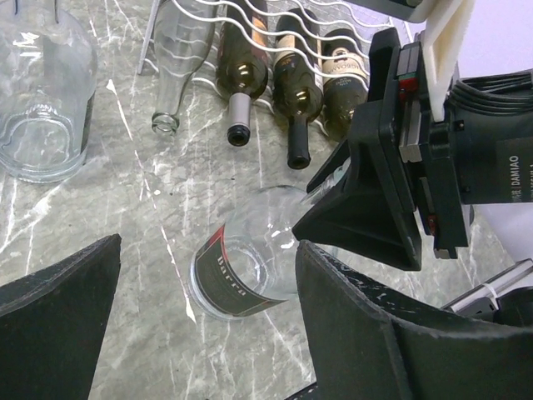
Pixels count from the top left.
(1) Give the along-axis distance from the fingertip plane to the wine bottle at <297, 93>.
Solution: about 0.357 m
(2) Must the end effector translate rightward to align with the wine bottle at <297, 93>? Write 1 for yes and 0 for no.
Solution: 1
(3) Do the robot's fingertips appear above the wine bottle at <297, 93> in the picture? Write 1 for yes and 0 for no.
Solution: 0
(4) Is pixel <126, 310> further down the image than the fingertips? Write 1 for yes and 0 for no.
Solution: 1
